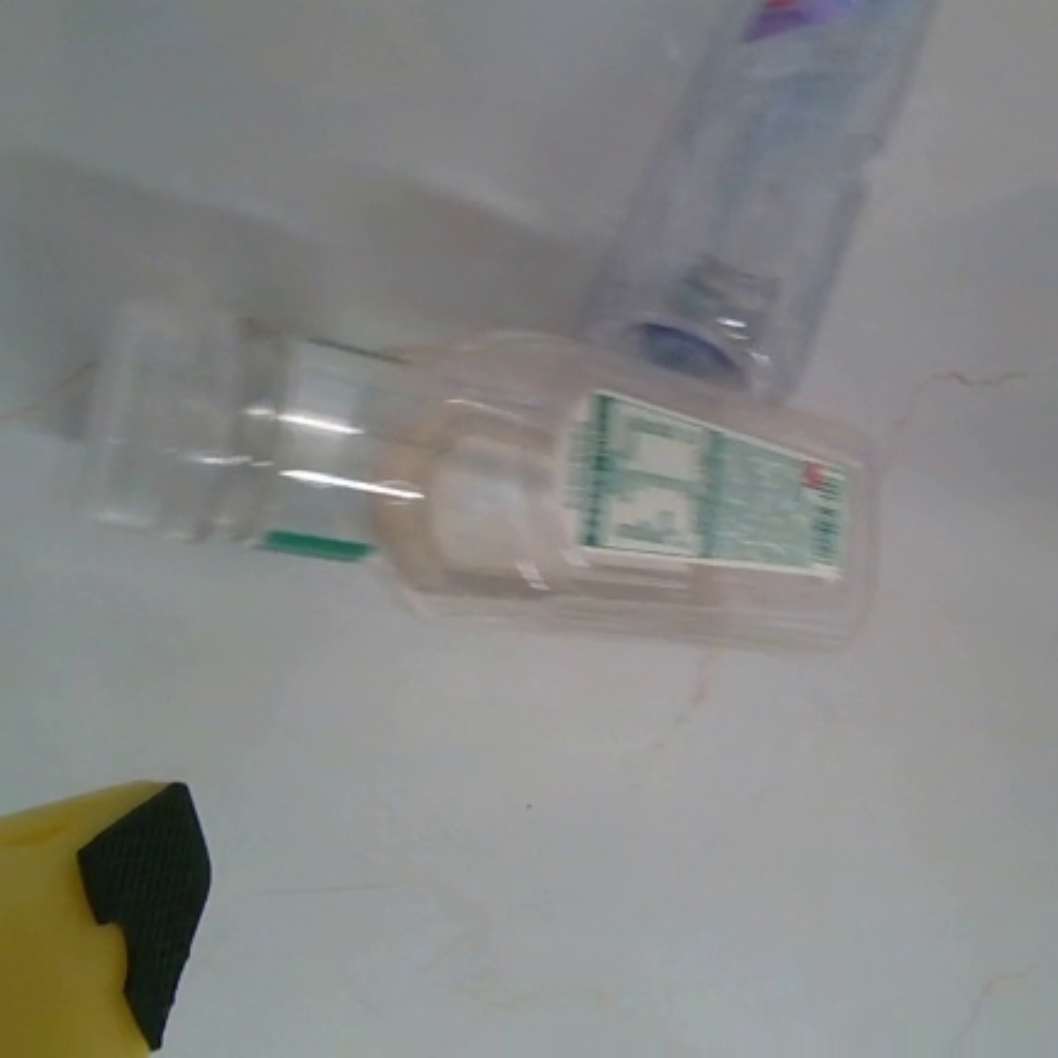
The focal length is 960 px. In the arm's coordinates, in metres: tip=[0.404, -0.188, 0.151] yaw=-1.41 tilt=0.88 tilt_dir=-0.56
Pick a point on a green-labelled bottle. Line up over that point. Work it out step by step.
Green-labelled bottle: pixel (637, 498)
Where the gripper would land: (277, 731)
Gap right in the image ≈ 0.047 m
Gap up in the image ≈ 0.045 m
Image right, in the arm's axes = (cos(yaw), sin(yaw)) = (cos(-1.41), sin(-1.41)) = (0.160, -0.987)
Image up, in the arm's axes = (-sin(yaw), cos(yaw)) = (0.987, 0.160)
Move = gap right × image right + gap up × image up = 0.047 × (0.160, -0.987) + 0.045 × (0.987, 0.160) = (0.052, -0.039) m
New position = tip + move = (0.404, -0.188) + (0.052, -0.039) = (0.456, -0.227) m
Distance to move = √(0.052² + (-0.039)²) = 0.065 m
Lined up to begin with (within 0.02 m)? 0.065 ≥ 0.02, so no
